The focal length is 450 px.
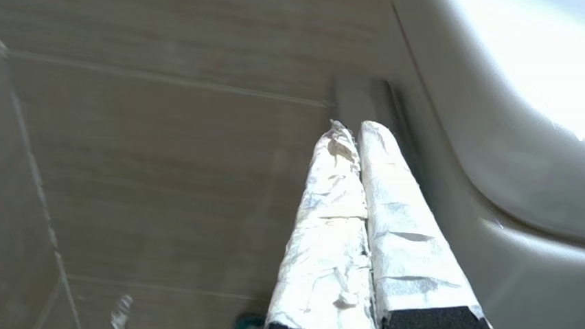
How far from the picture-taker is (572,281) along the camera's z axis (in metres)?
0.134

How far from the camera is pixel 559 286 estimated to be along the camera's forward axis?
13.6 cm

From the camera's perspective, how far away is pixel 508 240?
5.30 inches

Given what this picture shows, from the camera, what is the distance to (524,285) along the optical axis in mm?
138

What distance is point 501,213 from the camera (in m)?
0.136

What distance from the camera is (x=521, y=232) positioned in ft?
0.437

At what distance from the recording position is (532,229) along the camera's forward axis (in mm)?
133
